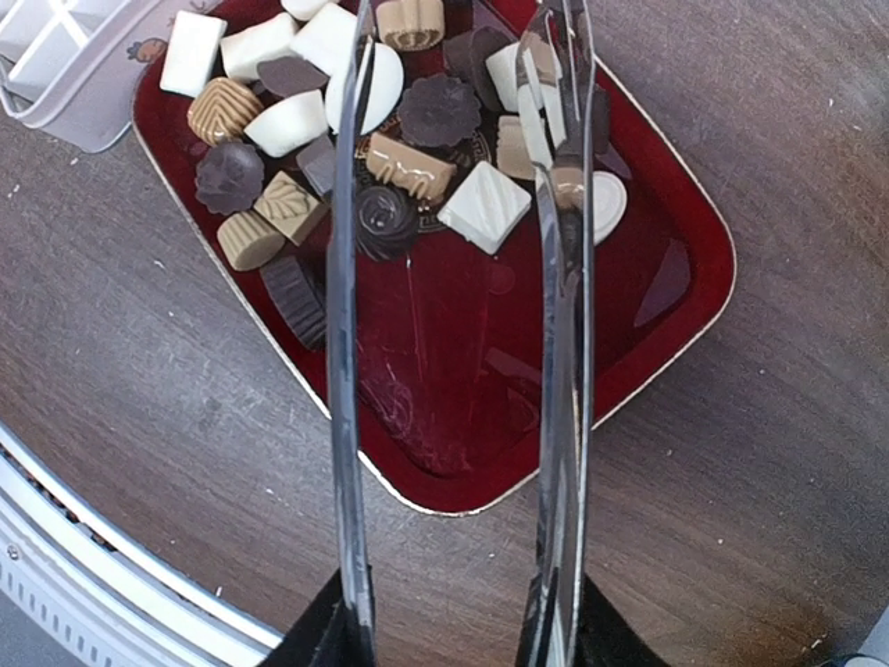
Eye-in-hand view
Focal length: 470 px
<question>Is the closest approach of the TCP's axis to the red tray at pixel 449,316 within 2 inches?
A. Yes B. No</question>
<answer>A.</answer>
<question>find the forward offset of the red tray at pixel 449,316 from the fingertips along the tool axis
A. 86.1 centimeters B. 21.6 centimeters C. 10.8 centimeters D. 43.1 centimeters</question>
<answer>C.</answer>
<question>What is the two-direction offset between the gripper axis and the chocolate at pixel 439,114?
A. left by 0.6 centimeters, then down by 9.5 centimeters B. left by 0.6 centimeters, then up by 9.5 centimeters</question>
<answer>B.</answer>
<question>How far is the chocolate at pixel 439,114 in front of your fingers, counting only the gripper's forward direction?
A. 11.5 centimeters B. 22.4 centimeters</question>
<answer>A.</answer>
